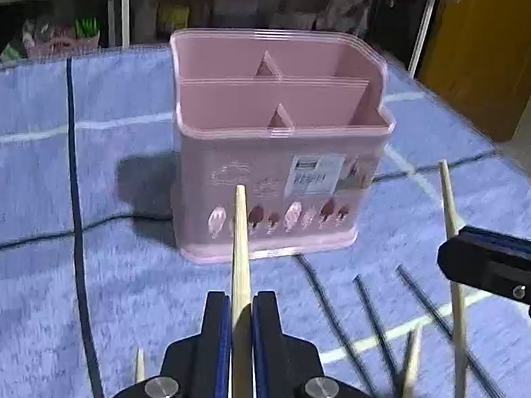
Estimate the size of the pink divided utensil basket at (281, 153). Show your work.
Real size ~ 17.4 cm
Opposite edges: (282, 30), (284, 255)
Size in pixels = sqrt((284 - 282)**2 + (255 - 30)**2) = 225 px
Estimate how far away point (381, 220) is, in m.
0.36
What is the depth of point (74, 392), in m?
0.22
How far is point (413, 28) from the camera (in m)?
1.40
